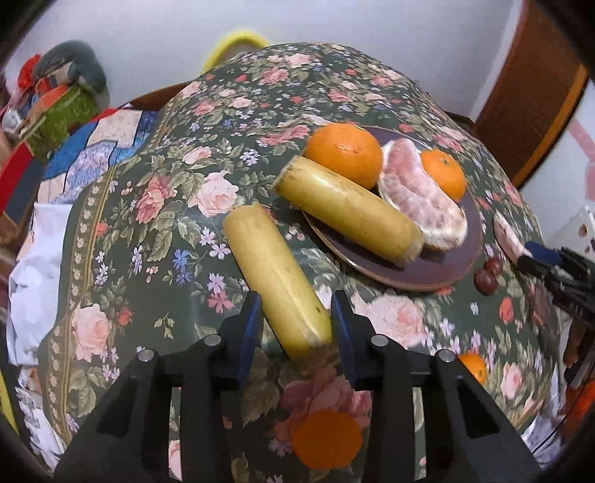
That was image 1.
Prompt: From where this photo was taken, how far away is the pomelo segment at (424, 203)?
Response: ~16.0 cm

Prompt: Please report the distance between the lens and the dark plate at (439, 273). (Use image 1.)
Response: ~15.5 cm

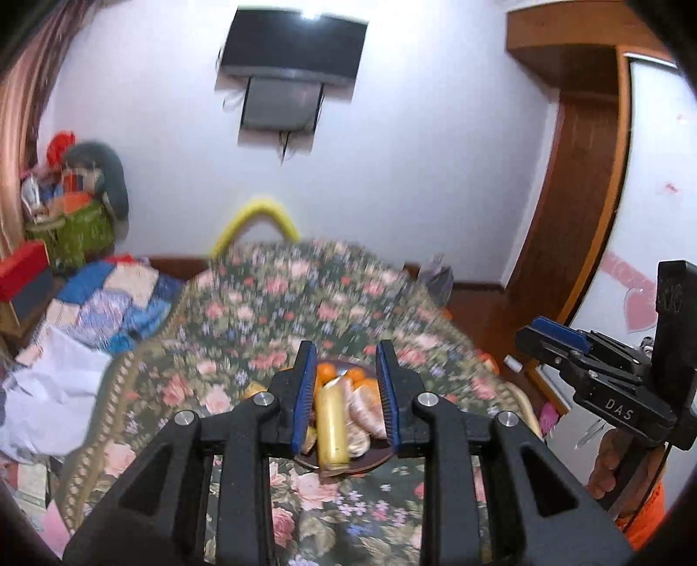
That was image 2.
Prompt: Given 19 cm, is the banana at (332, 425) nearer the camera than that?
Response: No

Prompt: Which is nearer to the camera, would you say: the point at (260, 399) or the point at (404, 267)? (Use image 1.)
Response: The point at (260, 399)

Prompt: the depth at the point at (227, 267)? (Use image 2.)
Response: ~68.8 cm

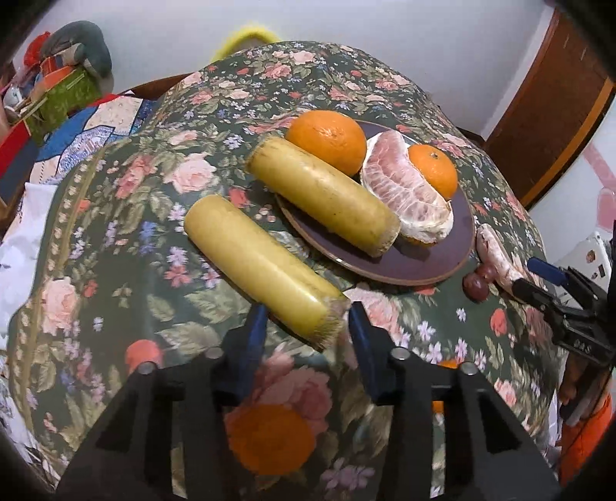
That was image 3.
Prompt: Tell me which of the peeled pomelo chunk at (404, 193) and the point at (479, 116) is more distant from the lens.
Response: The point at (479, 116)

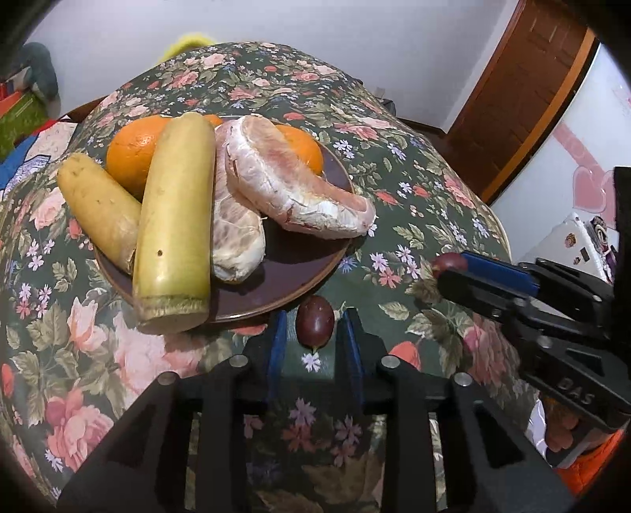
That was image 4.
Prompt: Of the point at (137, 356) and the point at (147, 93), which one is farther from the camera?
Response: The point at (147, 93)

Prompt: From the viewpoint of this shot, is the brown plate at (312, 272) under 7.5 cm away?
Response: No

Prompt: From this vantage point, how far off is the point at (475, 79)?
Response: ~131.4 cm

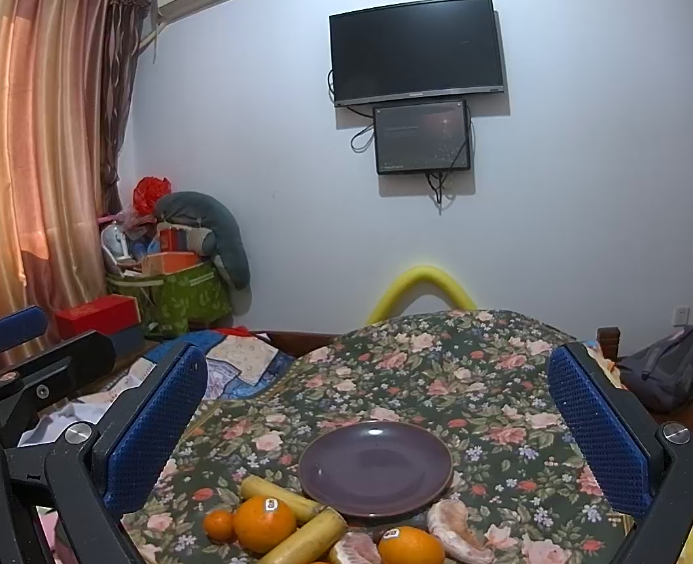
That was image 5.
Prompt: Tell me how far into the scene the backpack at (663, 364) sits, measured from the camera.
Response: ~117.1 cm

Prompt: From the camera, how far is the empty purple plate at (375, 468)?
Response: ~49.6 cm

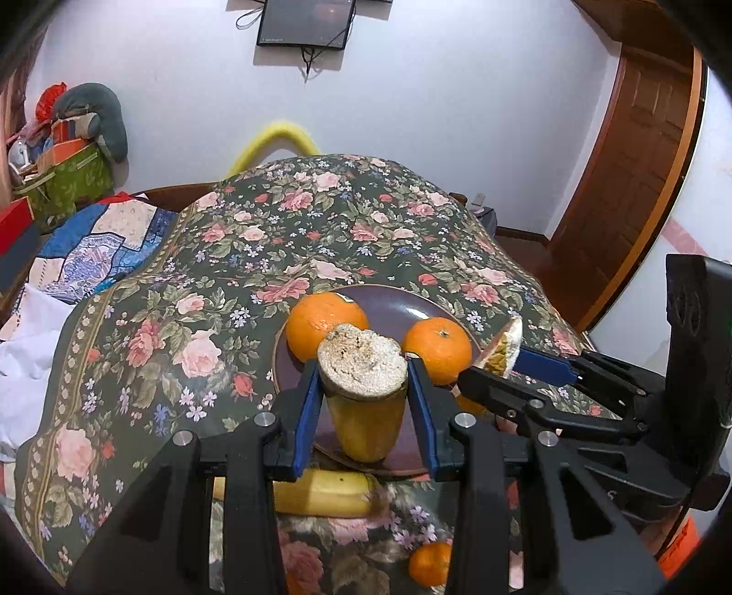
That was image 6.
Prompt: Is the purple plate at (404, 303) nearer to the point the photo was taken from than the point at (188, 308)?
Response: No

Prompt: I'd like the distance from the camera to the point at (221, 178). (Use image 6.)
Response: ~123.7 cm

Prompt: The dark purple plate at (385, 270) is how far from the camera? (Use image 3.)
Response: ~15.2 cm

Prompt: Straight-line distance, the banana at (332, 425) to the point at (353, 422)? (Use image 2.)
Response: ~3.7 cm

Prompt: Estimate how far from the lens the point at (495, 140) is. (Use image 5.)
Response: ~151.0 cm

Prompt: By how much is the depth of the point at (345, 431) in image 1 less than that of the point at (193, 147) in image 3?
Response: 10.8 cm

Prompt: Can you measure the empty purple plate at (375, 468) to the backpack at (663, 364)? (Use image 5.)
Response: ~134.0 cm

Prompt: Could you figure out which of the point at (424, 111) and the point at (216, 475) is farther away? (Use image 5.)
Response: The point at (424, 111)

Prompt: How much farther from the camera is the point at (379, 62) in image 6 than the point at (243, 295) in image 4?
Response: 88.5 cm

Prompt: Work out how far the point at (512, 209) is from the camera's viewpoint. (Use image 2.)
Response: ~189.2 cm

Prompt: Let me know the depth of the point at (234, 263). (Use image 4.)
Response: ~10.4 cm

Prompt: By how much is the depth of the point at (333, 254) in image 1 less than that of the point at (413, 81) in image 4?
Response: 120.9 cm

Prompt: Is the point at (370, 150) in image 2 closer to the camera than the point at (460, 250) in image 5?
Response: Yes

